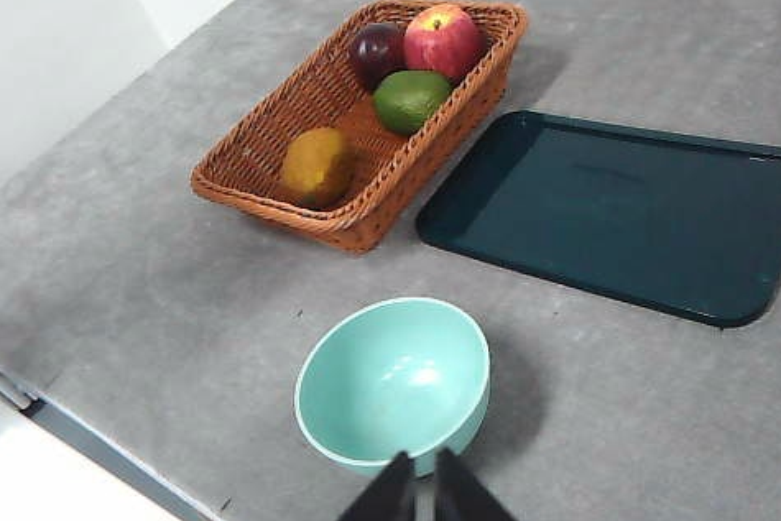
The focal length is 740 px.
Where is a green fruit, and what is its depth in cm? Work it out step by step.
Location: (410, 97)
Edges: (382, 124), (433, 70)
Apparent size = √((433 − 382)² + (124 − 70)²) = 74 px
Physical size ≈ 6.3 cm
Distance from the camera = focal length × physical size / apparent size = 740 × 6.3 / 74 = 63.0 cm
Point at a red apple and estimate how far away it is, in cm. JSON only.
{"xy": [443, 41], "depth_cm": 63.3}
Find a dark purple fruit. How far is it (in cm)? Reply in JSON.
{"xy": [377, 51], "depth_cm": 67.6}
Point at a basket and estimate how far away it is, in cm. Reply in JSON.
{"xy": [250, 155], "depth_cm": 66.2}
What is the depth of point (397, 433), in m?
0.47
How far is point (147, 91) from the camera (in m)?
0.89
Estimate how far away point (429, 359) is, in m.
0.48
